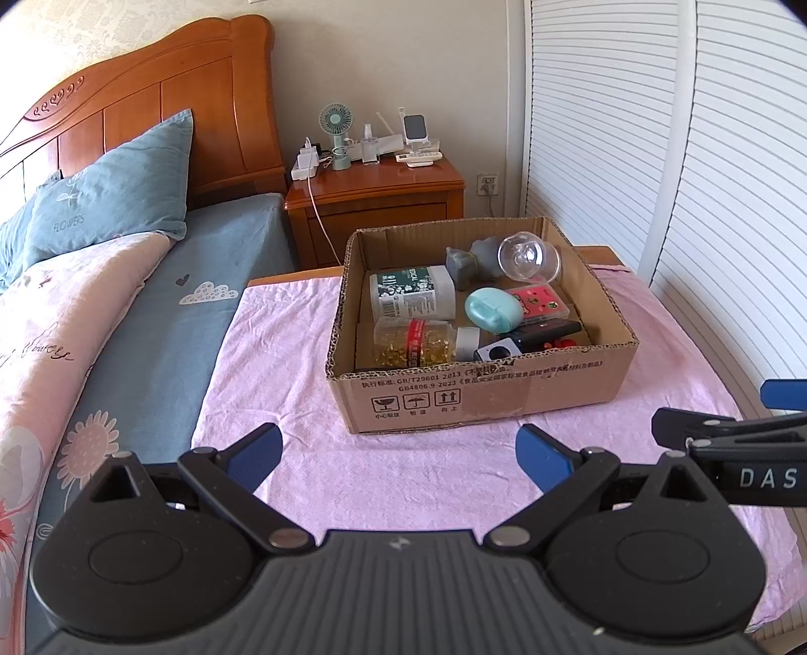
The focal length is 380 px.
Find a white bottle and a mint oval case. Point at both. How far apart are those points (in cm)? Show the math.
White bottle: at (411, 298), depth: about 35.6 cm
Mint oval case: at (492, 310), depth: about 34.2 cm
Gap across the image: about 7.5 cm
Depth gap = 35.6 - 34.2 = 1.4 cm
Total distance = sqrt(gap across the image^2 + depth gap^2) = sqrt(7.5^2 + 1.4^2) = 7.6 cm
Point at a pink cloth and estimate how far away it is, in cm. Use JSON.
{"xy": [283, 352], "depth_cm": 39.9}
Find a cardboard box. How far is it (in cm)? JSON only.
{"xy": [483, 397], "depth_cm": 28.6}
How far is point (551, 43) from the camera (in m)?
0.784
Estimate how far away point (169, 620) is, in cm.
3.4
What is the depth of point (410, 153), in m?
1.041
